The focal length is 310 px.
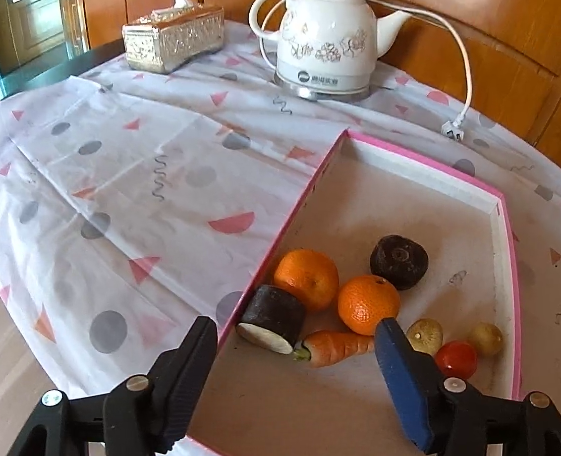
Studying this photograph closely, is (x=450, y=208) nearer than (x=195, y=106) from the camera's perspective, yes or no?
Yes

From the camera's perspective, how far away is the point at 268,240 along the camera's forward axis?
0.793ft

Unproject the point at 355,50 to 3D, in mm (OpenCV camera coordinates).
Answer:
(97, -238, 357)

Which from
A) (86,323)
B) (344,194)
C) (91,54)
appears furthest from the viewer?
(91,54)

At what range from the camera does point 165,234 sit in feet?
0.780

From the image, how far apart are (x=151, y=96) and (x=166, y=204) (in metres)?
0.240

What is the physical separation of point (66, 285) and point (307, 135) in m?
0.284

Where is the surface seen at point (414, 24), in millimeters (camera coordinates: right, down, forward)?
(212, -336, 391)

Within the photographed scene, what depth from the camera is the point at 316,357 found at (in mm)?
164

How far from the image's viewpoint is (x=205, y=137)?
12.94 inches

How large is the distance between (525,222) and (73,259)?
47.6cm

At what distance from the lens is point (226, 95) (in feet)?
1.290

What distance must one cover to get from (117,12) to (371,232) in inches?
43.85

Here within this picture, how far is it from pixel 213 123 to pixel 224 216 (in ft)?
0.467

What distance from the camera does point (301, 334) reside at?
189 millimetres

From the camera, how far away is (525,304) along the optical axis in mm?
216

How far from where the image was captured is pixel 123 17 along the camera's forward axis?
2.505 feet

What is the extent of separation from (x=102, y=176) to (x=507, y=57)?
574mm

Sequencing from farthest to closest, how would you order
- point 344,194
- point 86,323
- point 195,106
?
point 195,106
point 344,194
point 86,323

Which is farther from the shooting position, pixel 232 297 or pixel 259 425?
pixel 232 297

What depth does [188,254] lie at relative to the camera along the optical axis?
0.227 metres

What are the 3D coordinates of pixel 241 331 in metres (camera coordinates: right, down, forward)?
(-0.023, 0.059, 0.170)

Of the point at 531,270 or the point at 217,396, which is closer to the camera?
the point at 217,396
